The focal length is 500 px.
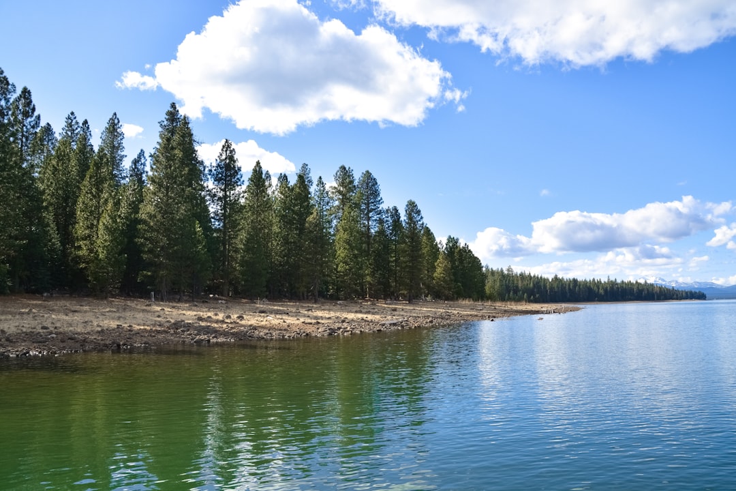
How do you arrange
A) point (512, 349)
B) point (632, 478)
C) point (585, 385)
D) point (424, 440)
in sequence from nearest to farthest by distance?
point (632, 478) → point (424, 440) → point (585, 385) → point (512, 349)

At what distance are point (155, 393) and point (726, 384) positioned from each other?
25.5 m

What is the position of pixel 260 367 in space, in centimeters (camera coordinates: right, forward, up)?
(-599, 2809, -679)

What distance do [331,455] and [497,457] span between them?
4.43 m

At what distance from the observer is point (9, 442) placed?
1456 centimetres

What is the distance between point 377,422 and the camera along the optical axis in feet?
55.8

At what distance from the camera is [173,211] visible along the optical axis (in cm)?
5481

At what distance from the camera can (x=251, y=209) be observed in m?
70.8

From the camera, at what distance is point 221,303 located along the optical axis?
58.2 meters

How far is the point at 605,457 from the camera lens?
13.4 m

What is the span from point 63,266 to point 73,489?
5428cm

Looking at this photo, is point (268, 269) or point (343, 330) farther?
point (268, 269)

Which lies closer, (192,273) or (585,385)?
(585,385)

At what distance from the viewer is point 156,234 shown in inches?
2115

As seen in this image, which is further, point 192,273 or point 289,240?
point 289,240

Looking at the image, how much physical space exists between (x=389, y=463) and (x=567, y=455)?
485 centimetres

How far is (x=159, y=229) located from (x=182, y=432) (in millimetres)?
42172

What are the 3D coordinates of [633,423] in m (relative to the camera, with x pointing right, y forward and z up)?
(8.82, 16.72, -5.90)

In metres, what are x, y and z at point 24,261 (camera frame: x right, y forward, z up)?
(-34.97, 51.19, -1.63)

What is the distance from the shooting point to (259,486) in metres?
11.4

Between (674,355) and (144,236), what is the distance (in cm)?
5148

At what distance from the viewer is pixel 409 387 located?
76.0 feet

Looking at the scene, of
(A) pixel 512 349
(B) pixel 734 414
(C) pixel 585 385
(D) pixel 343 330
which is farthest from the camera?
(D) pixel 343 330
